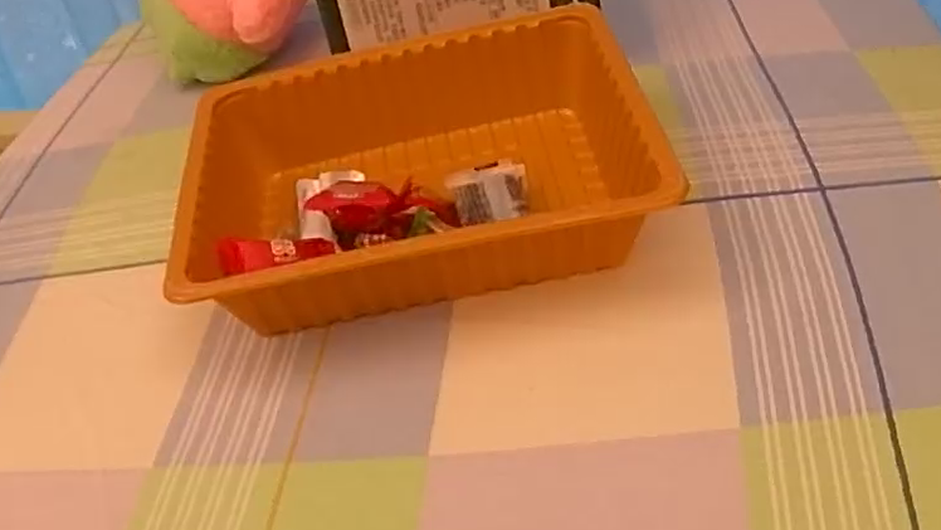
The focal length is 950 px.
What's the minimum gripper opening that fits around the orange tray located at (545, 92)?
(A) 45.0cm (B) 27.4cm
B
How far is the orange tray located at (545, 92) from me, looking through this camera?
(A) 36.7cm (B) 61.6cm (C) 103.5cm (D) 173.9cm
B
